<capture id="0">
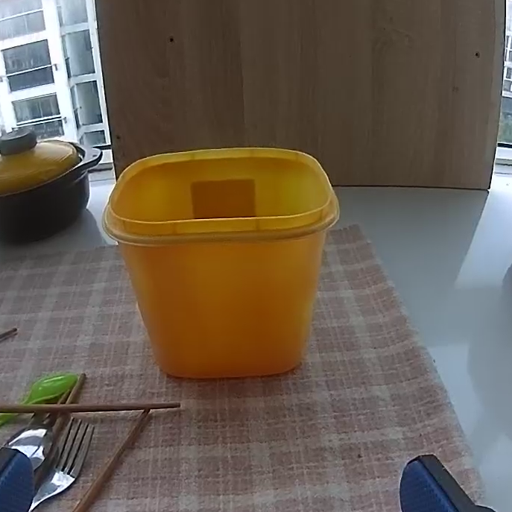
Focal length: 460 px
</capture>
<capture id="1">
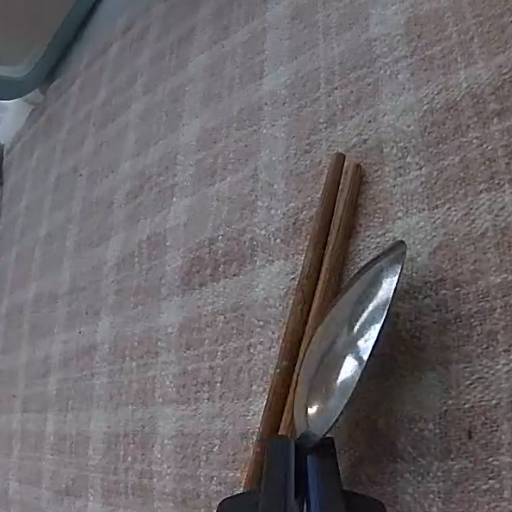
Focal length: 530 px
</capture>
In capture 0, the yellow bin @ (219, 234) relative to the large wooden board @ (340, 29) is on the left.
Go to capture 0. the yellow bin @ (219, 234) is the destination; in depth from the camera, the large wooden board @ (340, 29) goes closer
